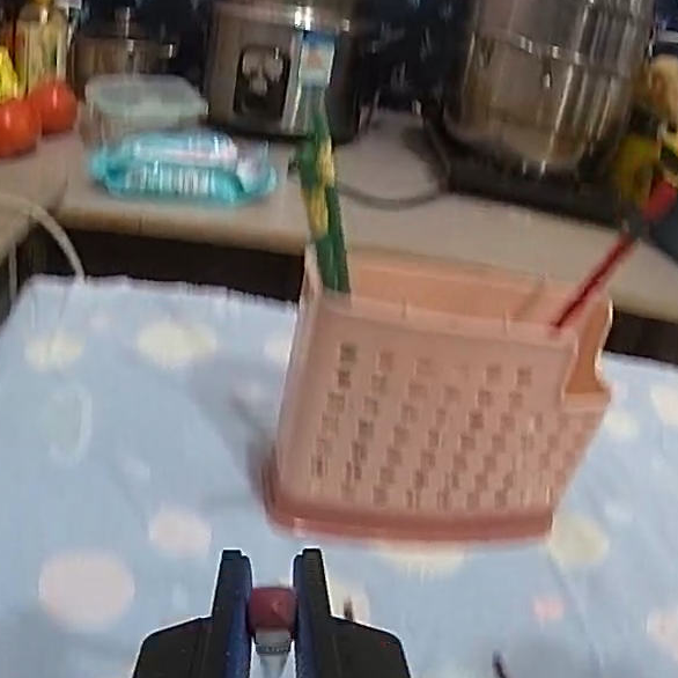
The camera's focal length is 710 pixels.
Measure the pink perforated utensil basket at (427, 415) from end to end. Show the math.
Physical size ~ 16.2 cm
Edges: (415, 542), (470, 264)
Size in the image = sqrt((470 - 415)**2 + (542 - 264)**2) = 283 px
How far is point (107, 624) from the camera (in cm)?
32.5
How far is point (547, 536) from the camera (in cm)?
42.0
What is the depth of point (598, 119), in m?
0.83
